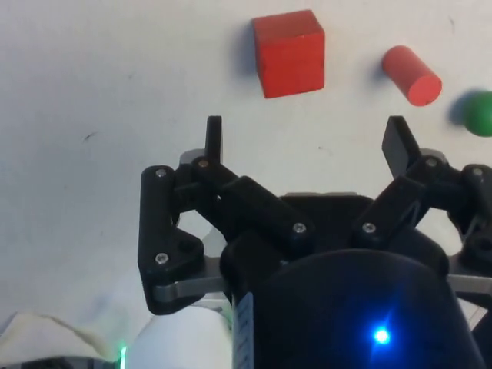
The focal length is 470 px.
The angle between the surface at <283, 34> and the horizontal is 86°.
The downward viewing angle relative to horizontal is 51°.
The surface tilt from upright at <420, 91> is 84°.
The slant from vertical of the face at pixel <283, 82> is 88°.
